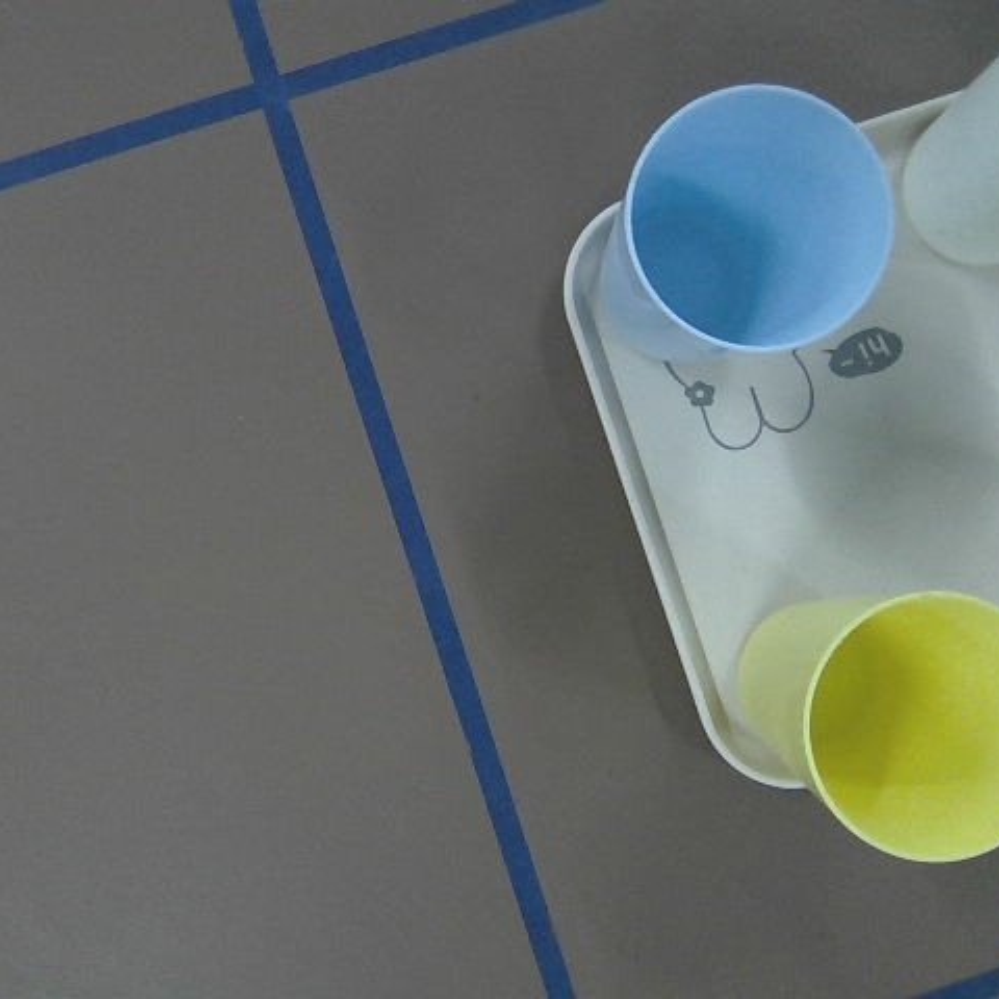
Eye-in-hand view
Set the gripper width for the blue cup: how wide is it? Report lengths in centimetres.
8.0 cm
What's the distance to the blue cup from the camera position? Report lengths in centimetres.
33.7 cm
